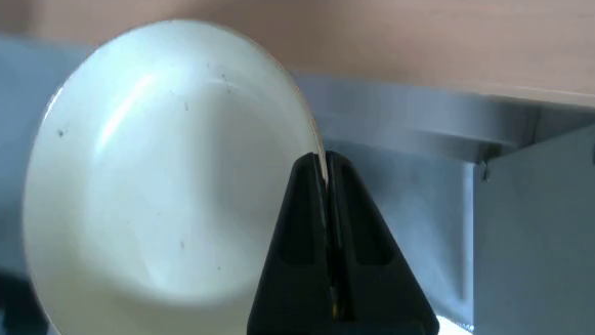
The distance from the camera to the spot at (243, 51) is 6.1 inches.
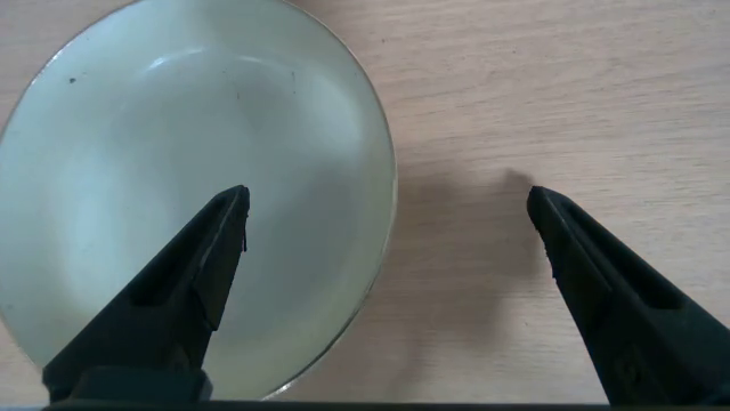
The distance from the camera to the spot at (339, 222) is 5.7 inches.
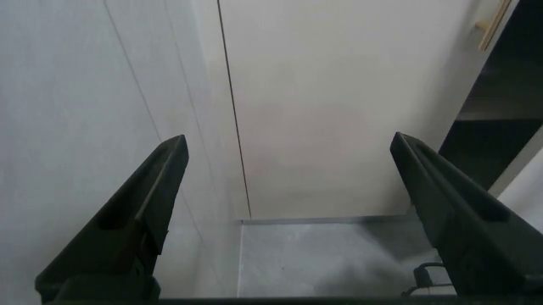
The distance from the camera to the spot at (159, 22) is 9.4 inches.
